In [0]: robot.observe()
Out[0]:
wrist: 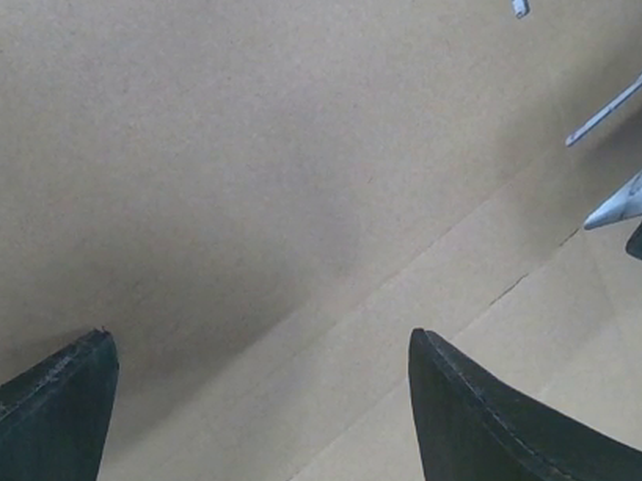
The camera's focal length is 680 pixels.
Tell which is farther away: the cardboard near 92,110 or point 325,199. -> The more distant is point 325,199.
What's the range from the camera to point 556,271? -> 216 mm.
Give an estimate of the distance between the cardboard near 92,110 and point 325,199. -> Just about 59 mm.
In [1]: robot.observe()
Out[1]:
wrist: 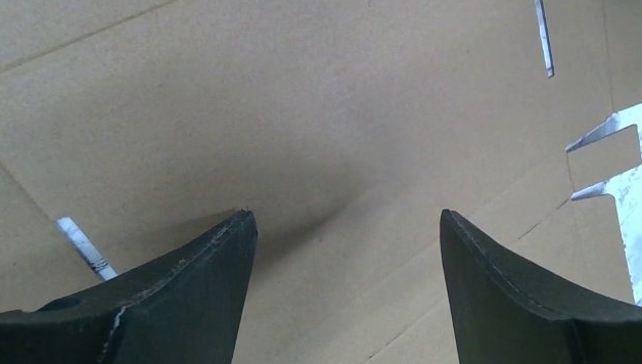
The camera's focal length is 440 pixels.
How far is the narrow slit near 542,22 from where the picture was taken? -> 184 mm.
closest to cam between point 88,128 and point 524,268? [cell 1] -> That's point 524,268.
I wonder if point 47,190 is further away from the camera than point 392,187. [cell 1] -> no
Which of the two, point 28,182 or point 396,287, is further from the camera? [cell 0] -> Point 396,287 is more distant.
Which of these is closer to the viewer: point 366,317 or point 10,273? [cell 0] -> Point 10,273 is in front.
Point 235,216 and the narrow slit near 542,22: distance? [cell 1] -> Around 155 mm, point to point.
